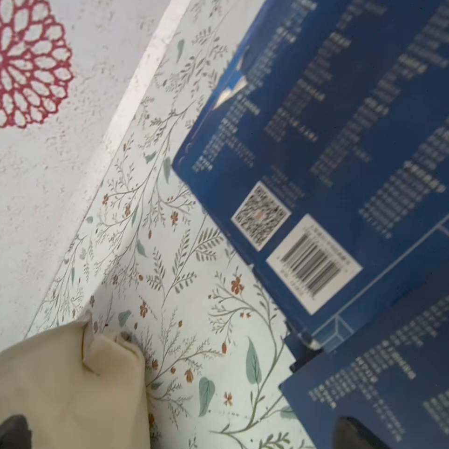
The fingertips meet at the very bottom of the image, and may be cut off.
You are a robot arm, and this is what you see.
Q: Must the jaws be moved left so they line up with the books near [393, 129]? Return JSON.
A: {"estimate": false}
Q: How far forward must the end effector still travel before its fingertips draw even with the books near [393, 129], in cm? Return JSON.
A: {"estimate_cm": 7.2}
